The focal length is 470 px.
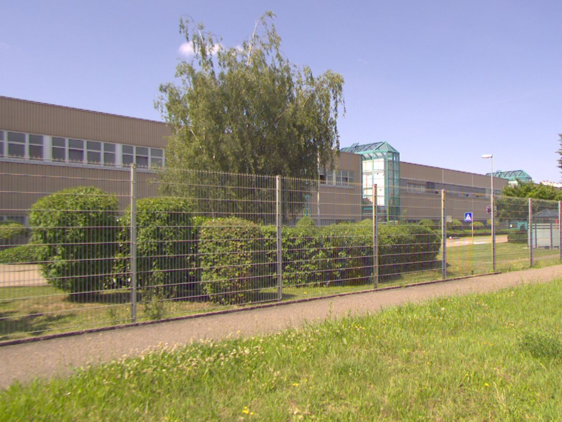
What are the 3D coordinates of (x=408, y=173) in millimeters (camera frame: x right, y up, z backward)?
(17565, 4914, -63599)

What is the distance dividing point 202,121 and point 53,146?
753 inches

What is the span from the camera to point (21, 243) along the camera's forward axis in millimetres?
5657

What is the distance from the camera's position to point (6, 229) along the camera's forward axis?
5.54 metres

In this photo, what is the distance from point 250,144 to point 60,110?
20.4 meters

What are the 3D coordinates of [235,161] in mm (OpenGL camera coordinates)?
(-1754, 1862, -18392)

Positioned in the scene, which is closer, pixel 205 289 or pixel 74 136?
pixel 205 289

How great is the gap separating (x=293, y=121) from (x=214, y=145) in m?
3.38

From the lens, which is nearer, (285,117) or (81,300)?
(81,300)

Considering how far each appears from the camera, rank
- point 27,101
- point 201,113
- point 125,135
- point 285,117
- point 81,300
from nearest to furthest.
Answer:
point 81,300, point 285,117, point 201,113, point 27,101, point 125,135

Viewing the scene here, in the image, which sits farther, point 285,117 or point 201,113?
point 201,113

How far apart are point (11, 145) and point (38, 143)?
161 cm

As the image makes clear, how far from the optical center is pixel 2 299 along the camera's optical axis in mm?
8811

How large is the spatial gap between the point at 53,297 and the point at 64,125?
28804 mm

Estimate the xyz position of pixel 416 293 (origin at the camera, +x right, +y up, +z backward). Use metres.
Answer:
(2.54, -1.49, -8.69)

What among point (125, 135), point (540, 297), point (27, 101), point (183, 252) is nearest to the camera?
point (540, 297)

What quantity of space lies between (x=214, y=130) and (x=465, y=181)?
207 feet

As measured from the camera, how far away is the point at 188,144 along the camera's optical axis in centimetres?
2054

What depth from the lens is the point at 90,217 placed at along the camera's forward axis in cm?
836

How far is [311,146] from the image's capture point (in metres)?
20.8

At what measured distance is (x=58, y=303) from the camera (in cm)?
816

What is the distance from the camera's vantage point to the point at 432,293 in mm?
8613

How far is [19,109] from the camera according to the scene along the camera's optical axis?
106 feet
